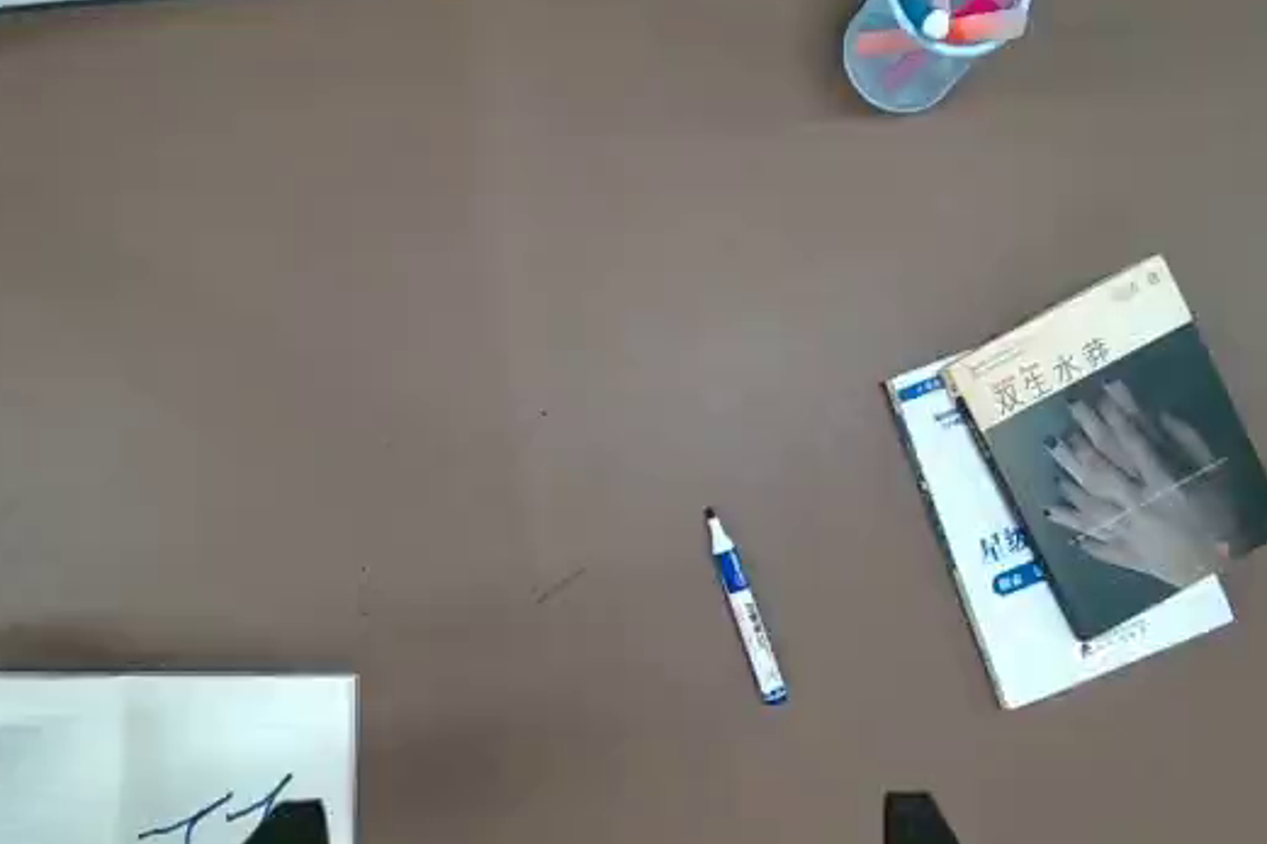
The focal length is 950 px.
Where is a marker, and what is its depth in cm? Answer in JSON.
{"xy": [745, 609], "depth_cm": 62.2}
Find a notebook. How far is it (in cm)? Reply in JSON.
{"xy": [108, 808], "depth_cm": 59.4}
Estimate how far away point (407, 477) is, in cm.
61.9
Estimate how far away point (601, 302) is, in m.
0.630
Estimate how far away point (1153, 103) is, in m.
0.660
